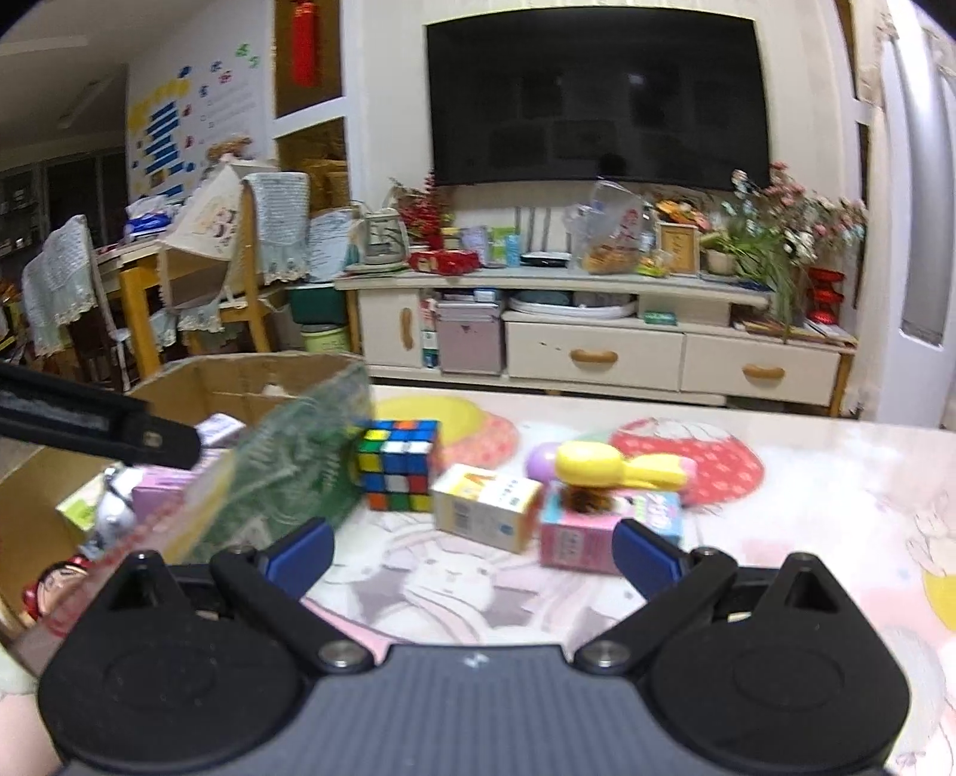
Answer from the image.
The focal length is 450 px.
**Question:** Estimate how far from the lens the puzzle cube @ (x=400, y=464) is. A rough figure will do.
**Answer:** 0.29 metres

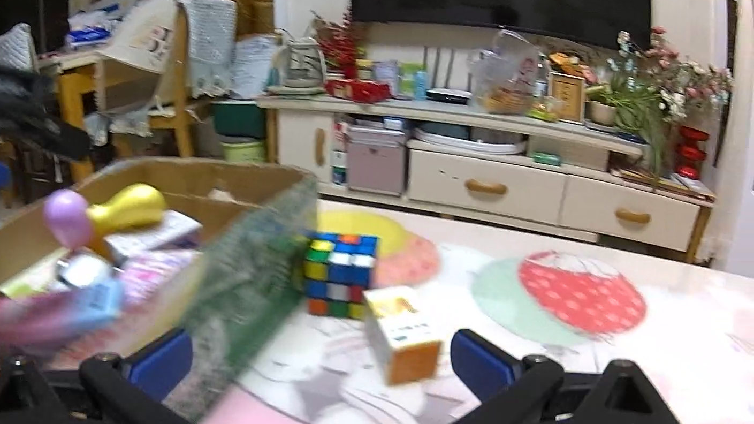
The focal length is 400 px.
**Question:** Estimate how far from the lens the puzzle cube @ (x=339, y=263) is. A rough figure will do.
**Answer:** 0.29 metres

